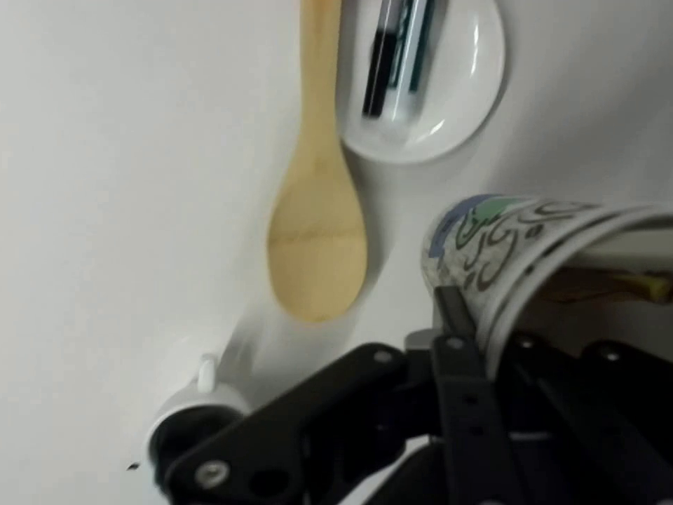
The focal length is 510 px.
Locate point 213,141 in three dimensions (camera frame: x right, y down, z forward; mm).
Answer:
(-70, -64, 301)

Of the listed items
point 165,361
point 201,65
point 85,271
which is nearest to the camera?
point 201,65

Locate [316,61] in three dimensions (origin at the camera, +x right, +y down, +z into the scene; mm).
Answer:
(-10, -100, 271)

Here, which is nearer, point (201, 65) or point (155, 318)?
point (201, 65)

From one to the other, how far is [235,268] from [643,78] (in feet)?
0.993

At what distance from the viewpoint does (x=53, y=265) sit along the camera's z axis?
30.5 centimetres

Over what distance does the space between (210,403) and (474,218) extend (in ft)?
0.639

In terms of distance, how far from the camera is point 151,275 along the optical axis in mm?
317

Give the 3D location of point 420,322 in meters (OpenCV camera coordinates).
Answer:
(0.060, 0.050, 0.364)

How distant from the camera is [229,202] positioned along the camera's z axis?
0.313 metres

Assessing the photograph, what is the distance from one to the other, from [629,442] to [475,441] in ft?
0.083

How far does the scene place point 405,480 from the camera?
86mm

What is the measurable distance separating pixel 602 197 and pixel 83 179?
1.112 feet

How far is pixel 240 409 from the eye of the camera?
0.304m

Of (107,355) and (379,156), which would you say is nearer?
(379,156)

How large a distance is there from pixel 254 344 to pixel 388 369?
240 mm

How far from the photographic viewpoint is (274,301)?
0.337m

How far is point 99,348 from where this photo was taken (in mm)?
324

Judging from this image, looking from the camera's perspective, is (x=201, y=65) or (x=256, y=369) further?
(x=256, y=369)

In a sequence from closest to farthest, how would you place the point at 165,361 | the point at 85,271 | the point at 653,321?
the point at 653,321, the point at 85,271, the point at 165,361

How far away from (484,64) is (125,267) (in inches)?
9.64

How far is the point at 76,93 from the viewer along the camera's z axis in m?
0.281

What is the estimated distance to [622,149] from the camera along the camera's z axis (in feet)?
1.159
